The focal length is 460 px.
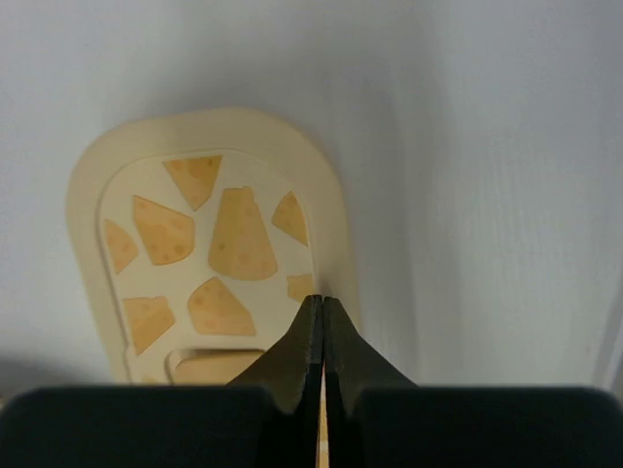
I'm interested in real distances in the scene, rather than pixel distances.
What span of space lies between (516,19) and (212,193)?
132 mm

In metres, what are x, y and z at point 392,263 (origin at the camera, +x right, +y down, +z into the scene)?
(0.037, 0.013, 0.203)

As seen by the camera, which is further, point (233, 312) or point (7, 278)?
point (7, 278)

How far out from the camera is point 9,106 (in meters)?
0.207

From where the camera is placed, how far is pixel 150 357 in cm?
17.4

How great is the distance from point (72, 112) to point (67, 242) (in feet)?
0.200

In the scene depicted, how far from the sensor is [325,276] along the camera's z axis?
15.9 centimetres

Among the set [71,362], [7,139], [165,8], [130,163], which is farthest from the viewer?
[71,362]

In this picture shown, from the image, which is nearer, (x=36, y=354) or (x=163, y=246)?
(x=163, y=246)

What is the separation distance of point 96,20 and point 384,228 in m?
0.149

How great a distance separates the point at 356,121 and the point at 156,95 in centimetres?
8.6

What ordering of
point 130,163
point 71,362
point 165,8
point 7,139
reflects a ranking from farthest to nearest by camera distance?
point 71,362
point 7,139
point 165,8
point 130,163

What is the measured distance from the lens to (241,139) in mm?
152

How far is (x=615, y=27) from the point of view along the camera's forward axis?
0.168m

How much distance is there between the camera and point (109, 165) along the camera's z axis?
0.531 feet

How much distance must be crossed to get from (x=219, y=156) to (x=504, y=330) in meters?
0.148

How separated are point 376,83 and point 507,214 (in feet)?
0.257

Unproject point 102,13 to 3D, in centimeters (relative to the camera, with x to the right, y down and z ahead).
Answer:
(-8.6, -9.1, 19.1)

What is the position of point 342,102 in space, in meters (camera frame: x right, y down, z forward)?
(0.013, -0.054, 0.188)

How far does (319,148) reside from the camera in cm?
19.4

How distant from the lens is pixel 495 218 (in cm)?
19.3

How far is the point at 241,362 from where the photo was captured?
16.9 centimetres

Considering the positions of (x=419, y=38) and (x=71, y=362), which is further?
(x=71, y=362)
